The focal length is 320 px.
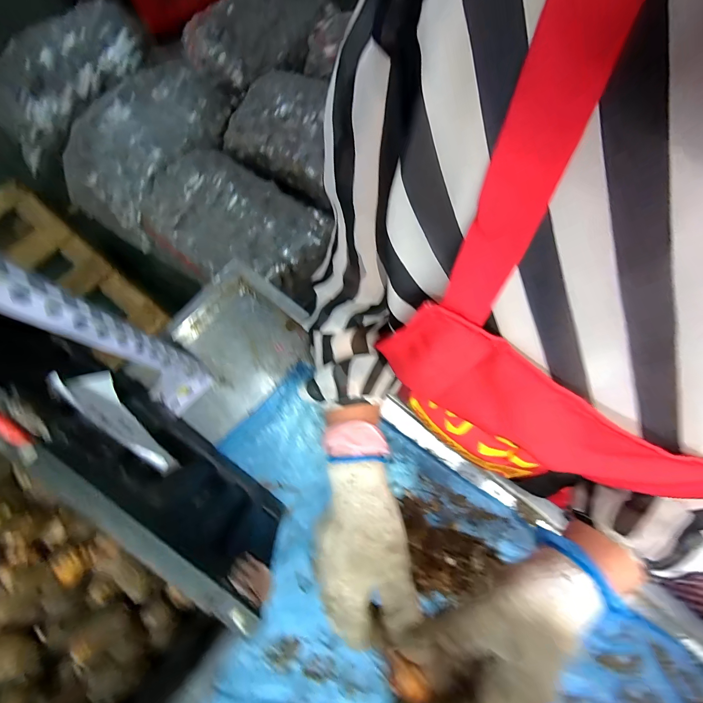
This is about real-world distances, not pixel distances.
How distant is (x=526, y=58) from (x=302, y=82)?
3.735 feet

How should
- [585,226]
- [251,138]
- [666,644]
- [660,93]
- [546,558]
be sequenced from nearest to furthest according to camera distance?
1. [660,93]
2. [585,226]
3. [546,558]
4. [666,644]
5. [251,138]

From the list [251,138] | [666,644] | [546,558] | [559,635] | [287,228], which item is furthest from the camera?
[251,138]

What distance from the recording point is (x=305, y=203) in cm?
106.0

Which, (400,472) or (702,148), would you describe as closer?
(702,148)

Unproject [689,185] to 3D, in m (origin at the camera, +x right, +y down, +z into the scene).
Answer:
(0.121, -0.059, 0.113)

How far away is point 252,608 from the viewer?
20.1 cm

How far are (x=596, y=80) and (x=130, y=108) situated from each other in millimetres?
1191

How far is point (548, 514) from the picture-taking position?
0.406 metres

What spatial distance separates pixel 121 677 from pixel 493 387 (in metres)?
0.444

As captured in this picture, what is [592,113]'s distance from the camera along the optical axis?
11.2cm

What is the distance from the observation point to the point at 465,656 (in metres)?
0.236

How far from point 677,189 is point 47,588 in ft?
1.803

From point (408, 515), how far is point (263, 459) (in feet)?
0.673

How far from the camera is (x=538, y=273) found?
155 millimetres

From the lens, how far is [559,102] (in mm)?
112

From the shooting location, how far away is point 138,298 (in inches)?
45.97

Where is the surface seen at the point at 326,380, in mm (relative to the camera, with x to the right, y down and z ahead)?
(-23, 28, 298)

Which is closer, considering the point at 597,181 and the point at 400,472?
the point at 597,181

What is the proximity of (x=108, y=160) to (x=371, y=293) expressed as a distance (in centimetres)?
108.4

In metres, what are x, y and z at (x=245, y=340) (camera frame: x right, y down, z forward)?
(-0.157, -0.017, 0.470)

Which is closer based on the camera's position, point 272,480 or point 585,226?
point 585,226

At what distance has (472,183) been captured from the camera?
0.444 ft
